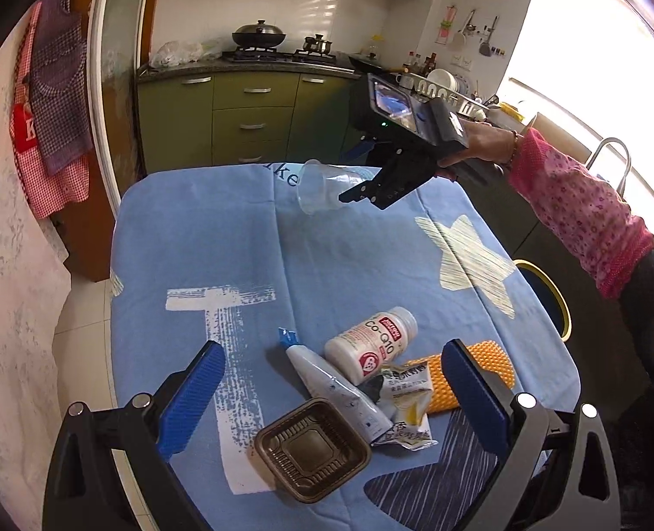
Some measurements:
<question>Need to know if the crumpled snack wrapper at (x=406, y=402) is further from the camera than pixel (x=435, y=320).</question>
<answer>no</answer>
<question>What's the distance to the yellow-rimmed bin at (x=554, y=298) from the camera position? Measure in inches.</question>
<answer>19.4 inches</answer>
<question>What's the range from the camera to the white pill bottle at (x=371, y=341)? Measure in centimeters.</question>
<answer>20.9 centimeters</answer>
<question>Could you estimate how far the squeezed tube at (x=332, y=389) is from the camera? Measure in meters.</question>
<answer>0.195 meters</answer>
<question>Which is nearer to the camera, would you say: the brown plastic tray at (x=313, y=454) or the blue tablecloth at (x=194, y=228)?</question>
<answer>the brown plastic tray</answer>
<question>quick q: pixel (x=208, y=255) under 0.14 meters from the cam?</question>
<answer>no</answer>
